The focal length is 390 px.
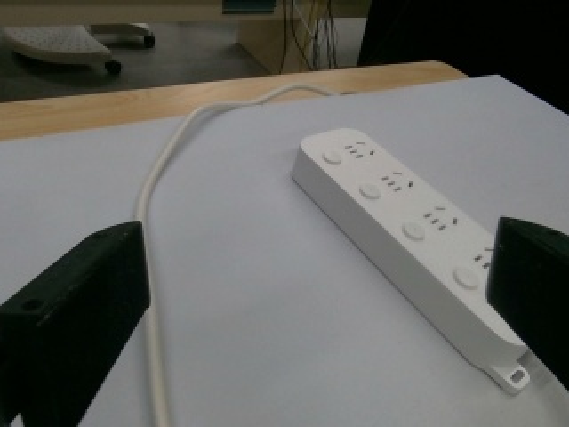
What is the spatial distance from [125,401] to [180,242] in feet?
0.329

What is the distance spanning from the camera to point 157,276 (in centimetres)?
23.0

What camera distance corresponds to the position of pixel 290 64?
5.090ft

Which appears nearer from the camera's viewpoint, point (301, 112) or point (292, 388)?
point (292, 388)

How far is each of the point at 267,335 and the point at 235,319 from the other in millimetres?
20

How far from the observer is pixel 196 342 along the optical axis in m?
0.205

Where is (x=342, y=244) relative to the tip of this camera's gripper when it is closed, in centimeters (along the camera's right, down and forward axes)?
(3.3, 1.4, 16.0)

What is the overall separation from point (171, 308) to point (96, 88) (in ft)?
5.023

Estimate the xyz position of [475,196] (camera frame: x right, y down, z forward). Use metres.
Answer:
(0.167, -0.015, 0.341)

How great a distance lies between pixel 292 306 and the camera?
0.757 feet

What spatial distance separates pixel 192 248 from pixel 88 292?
18.1cm

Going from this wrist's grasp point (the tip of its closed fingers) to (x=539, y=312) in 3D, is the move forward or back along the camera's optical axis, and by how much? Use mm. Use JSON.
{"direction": "back", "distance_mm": 34}

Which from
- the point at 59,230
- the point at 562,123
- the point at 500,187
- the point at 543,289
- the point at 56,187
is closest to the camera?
the point at 543,289

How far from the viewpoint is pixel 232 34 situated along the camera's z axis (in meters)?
2.057

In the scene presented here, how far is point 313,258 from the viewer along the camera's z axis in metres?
0.259

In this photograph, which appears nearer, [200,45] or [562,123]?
[562,123]

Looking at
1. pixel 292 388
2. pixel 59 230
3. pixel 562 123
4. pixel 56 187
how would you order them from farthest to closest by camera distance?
pixel 562 123 > pixel 56 187 > pixel 59 230 > pixel 292 388

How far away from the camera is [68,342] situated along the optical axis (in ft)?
0.212

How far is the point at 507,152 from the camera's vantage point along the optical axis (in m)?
0.407

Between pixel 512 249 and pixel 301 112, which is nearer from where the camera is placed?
pixel 512 249

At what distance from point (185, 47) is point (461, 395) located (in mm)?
1971

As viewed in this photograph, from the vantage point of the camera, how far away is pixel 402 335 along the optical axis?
229mm

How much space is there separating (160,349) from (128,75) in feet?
5.362

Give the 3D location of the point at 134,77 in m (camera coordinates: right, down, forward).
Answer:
(-0.624, -0.564, 1.583)

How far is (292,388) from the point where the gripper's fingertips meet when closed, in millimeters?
116

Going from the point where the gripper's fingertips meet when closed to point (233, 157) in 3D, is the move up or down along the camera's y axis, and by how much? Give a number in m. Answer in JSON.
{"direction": "up", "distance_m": 0.054}

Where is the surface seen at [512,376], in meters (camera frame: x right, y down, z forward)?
(0.128, 0.091, 0.217)
